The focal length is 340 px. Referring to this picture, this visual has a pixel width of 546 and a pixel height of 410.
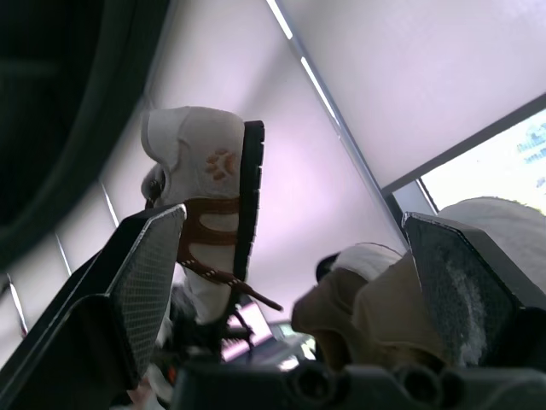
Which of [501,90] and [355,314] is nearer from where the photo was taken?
[355,314]

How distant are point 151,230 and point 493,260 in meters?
0.077

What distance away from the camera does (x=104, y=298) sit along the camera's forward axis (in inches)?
2.43

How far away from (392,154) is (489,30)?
0.427 meters

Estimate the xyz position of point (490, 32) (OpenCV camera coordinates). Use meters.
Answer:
(0.576, -0.461, 0.866)

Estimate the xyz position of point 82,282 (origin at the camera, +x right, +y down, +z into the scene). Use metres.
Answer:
(-0.037, 0.015, 0.065)

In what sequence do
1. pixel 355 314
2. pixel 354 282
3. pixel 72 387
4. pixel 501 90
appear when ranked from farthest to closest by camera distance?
pixel 501 90
pixel 354 282
pixel 355 314
pixel 72 387

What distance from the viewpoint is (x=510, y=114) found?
0.894 meters

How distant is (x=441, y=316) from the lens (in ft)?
0.275

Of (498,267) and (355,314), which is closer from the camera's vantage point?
(498,267)

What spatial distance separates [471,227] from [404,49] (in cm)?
112.9

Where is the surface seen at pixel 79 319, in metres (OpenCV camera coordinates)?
(-0.035, 0.020, 0.060)

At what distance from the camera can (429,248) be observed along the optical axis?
0.299 feet

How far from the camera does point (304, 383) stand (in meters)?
0.051

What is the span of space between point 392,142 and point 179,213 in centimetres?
113.7

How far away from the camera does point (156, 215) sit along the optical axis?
8.7cm

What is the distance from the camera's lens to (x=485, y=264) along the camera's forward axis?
6.9 cm

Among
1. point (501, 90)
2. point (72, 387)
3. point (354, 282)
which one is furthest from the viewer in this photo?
point (501, 90)

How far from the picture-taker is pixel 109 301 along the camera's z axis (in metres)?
0.062

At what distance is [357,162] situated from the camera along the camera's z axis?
1.237 m

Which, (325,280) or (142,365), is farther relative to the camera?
(325,280)

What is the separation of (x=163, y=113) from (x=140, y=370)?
0.529ft
